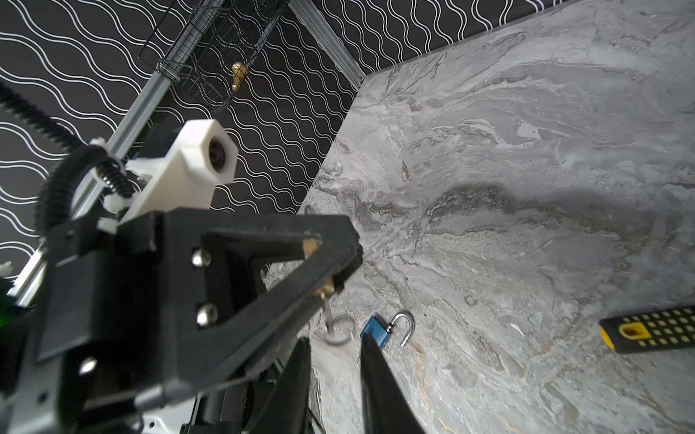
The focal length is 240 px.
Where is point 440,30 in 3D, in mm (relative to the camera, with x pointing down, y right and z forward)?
(-381, 238, 547)

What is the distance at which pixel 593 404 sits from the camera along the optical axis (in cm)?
20.4

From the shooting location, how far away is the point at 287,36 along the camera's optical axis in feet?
2.12

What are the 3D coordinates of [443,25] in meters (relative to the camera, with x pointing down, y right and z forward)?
(-0.385, 0.240, 0.535)

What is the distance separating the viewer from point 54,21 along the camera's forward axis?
396 millimetres

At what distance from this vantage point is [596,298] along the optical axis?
0.23 m

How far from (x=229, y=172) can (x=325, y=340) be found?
0.35m

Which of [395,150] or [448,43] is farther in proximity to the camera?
[448,43]

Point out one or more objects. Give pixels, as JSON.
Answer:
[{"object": "key", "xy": [325, 306]}]

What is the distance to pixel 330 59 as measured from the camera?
28.93 inches

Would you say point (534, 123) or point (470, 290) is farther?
point (534, 123)

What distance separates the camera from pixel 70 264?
3.08 inches

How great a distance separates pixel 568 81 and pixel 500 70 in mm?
108

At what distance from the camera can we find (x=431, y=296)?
33.0 cm

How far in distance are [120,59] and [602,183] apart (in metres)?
0.75

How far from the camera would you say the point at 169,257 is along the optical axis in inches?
3.67

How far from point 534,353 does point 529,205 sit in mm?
155

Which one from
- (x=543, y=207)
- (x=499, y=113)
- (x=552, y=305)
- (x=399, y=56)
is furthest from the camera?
(x=399, y=56)
